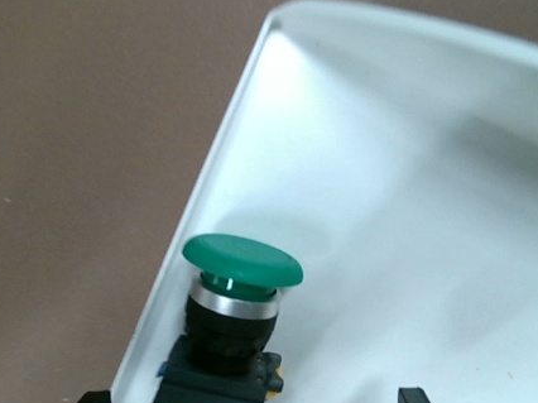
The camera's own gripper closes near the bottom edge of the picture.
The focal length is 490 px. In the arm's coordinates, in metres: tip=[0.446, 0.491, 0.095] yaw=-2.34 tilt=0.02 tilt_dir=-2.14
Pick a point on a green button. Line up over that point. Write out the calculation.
Green button: at (227, 353)
Where the gripper would land: (254, 398)
Gap right in the image ≈ -0.008 m
Gap up in the image ≈ 0.019 m
Image right, in the arm's axes = (cos(yaw), sin(yaw)) = (cos(-2.34), sin(-2.34)) = (-0.696, -0.718)
Image up, in the arm's axes = (-sin(yaw), cos(yaw)) = (0.718, -0.696)
Move = gap right × image right + gap up × image up = -0.008 × (-0.696, -0.718) + 0.019 × (0.718, -0.696) = (0.019, -0.007) m
Goal = tip + move = (0.446, 0.491) + (0.019, -0.007) = (0.465, 0.484) m
Distance to move = √(0.019² + (-0.007)²) = 0.02025 m
Lined up to begin with (within 0.02 m)? 0.02025 ≥ 0.02, so no
